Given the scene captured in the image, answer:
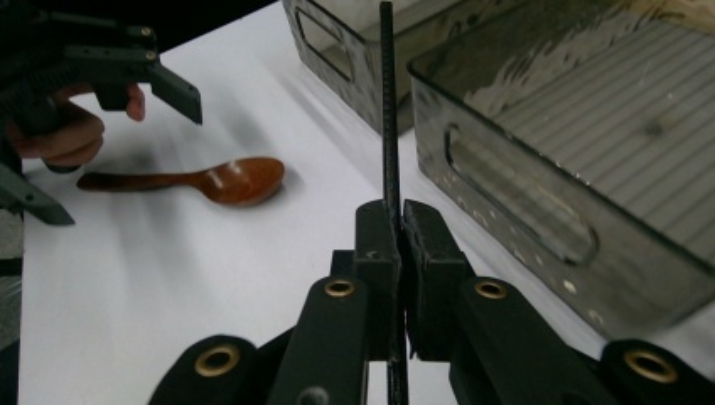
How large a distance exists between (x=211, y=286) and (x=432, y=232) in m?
0.18

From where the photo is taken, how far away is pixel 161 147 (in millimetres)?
313

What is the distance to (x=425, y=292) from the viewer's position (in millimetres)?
72

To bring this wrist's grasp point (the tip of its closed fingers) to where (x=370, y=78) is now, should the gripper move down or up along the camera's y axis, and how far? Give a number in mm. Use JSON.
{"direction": "up", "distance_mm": 84}

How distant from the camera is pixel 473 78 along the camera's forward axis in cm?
21.9

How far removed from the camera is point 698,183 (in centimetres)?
19.8

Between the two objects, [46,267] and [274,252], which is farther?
[46,267]

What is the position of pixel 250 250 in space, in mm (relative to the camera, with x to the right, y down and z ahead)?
(-67, 30, 230)

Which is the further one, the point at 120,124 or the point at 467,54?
the point at 120,124

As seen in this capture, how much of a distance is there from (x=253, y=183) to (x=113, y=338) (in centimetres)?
12.2

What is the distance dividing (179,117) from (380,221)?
1.021ft

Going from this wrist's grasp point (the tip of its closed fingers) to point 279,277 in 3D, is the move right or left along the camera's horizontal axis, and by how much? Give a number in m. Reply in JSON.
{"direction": "left", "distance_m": 0.054}

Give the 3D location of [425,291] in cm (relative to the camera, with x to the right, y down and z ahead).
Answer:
(1.3, 1.7, 7.2)

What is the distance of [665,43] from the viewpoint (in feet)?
0.89

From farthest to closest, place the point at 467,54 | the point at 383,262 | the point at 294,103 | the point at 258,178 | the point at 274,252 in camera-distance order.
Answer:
the point at 294,103
the point at 258,178
the point at 274,252
the point at 467,54
the point at 383,262

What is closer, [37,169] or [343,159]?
[343,159]

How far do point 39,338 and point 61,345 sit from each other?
0.062ft

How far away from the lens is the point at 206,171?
263mm

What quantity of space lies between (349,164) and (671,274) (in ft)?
0.61

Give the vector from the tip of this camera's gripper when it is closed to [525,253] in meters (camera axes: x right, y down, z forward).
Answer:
(0.074, 0.019, 0.068)

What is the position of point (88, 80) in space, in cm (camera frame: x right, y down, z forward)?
(-16.3, -7.4, 22.1)

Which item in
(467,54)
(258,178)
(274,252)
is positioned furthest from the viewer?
(258,178)

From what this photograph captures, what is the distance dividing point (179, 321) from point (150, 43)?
0.594 ft

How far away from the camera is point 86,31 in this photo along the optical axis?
22.5cm

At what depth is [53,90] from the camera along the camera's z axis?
0.710 ft

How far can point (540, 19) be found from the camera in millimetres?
220

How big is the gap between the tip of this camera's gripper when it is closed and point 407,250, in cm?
2.8
